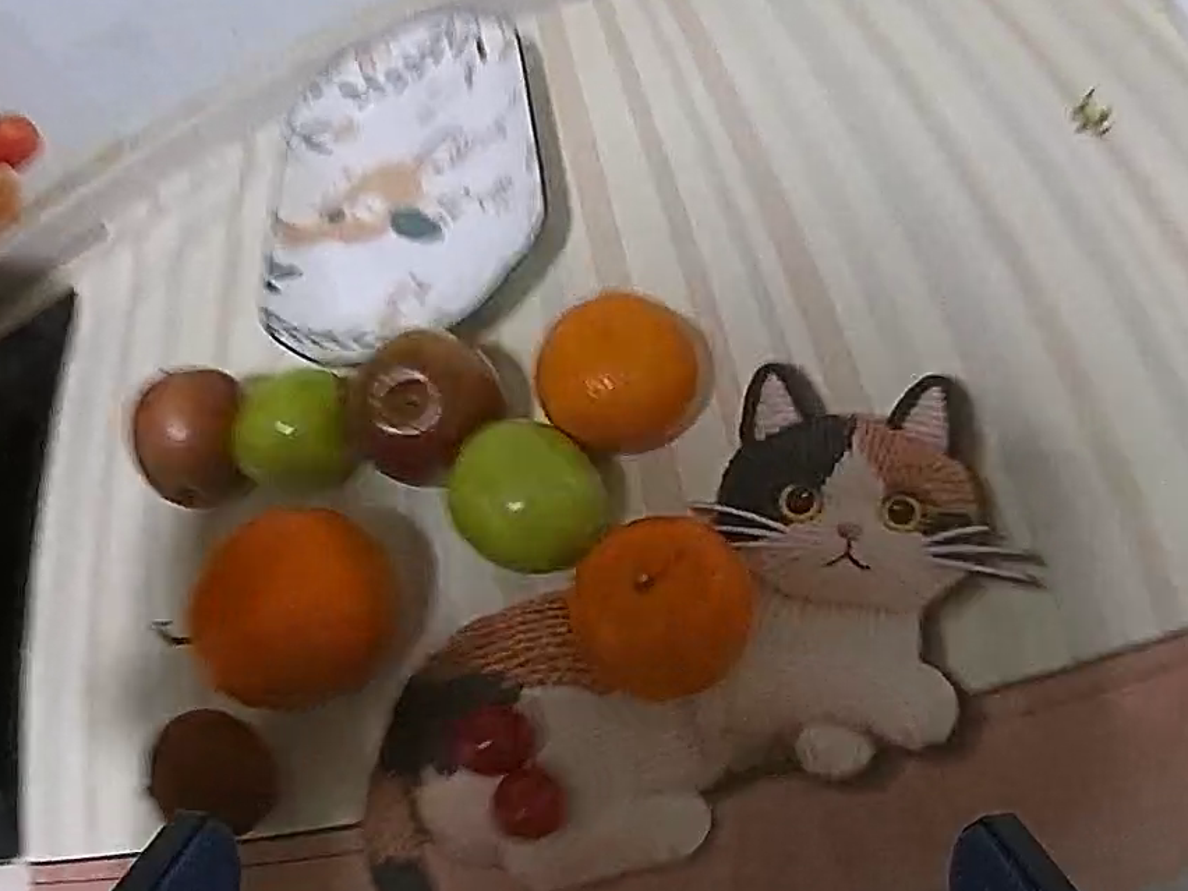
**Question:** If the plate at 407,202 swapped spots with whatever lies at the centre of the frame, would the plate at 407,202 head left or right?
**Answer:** Right

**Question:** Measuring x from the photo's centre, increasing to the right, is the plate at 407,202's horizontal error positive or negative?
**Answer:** Negative

